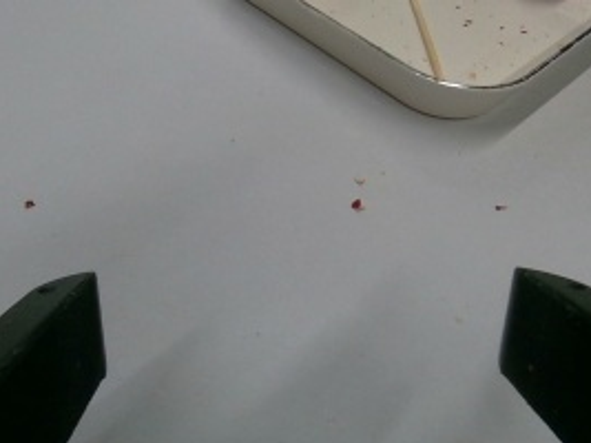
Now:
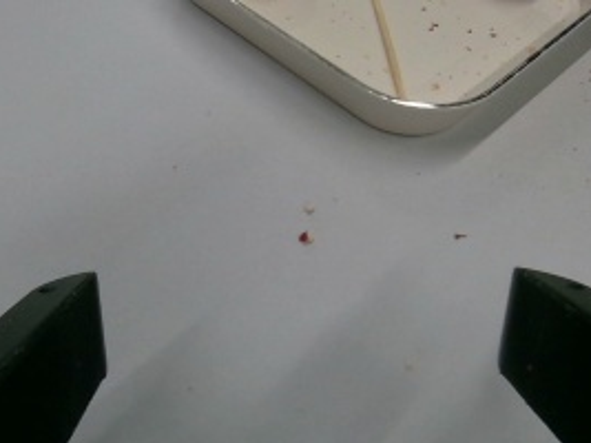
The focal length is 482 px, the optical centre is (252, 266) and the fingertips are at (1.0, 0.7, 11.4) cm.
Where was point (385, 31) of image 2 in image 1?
[423, 26]
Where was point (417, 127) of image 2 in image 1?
[456, 109]
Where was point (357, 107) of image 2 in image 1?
[399, 90]
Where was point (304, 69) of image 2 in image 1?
[349, 56]
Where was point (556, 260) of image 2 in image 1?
out of view
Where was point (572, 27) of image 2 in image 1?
out of view
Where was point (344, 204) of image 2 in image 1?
[389, 179]
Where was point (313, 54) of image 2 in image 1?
[357, 37]
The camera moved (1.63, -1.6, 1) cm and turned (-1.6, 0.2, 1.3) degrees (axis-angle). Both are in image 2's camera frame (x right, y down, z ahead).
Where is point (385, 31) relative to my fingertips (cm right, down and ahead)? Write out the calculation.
In image 1: (423, 26)
Lens distortion: small
With the camera's turn undone = (423, 26) rotated by (1.6, -0.2, -1.3) degrees = (418, 5)
Shift in x = 418 − 385 = 33 px
Pixels from centre = 418 − 252 = 166 px
Depth = (focal length × move right − pixels from centre × move ahead) ÷ shift = (482 × 1.63 − 166 × 1) ÷ 33 = (785.66 − 166) ÷ 33 = 619.66 ÷ 33 = 18.8 cm
Right of the camera = (x − centre x) × depth ÷ focal length = (385 − 252) × 18.8 ÷ 482 = 5.2 cm
Down from the camera = (y − centre y) × depth ÷ focal length = (31 − 266) × 18.8 ÷ 482 = -9.2 cm
From the fingertips = (right, down, depth) − fingertips = (5.2, -9.2, 18.8) − (1.0, 0.7, 11.4) = (4.2, -9.9, 7.4) cm
Would closing now pinch that exact spot? no
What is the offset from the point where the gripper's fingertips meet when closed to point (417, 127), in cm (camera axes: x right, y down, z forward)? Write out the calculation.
In image 1: (456, 109)
Lens distortion: small
With the camera's turn undone = (456, 109) rotated by (1.6, -0.2, -1.3) degrees = (452, 90)
Shift in y = 90 − 127 = -37 px
Pixels from centre = 90 − 266 = -176 px
Depth = (focal length × move down − pixels from centre × move ahead) ÷ shift = (482 × (-1.6) − (-176) × 1) ÷ (-37) = (-771.2 − (-176)) ÷ (-37) = -595.2 ÷ (-37) = 16.1 cm
Right of the camera = (x − centre x) × depth ÷ focal length = (417 − 252) × 16.1 ÷ 482 = 5.5 cm
Down from the camera = (y − centre y) × depth ÷ focal length = (127 − 266) × 16.1 ÷ 482 = -4.6 cm
From the fingertips = (right, down, depth) − fingertips = (5.5, -4.6, 16.1) − (1.0, 0.7, 11.4) = (4.5, -5.3, 4.7) cm
Would closing now pinch that exact spot? no
